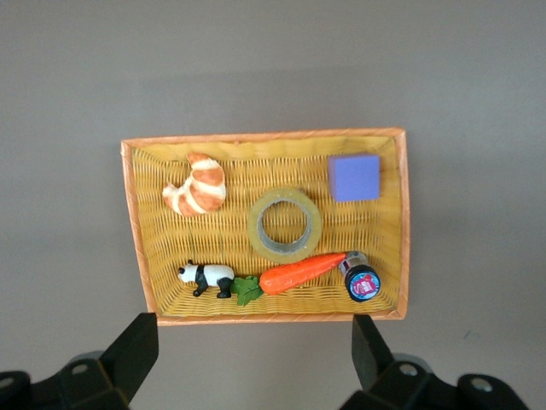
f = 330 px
### Turn this photo 90° to the right: does the carrot end up above or below the small bottle near <363, 284>?
above

### Shove the small bottle near <363, 284> toward the croissant: does it go left or right in this picture?
left

### If the image were mirrored left-to-right, which side would the purple cube near <353, 174> be on relative to the croissant, right or left?
left

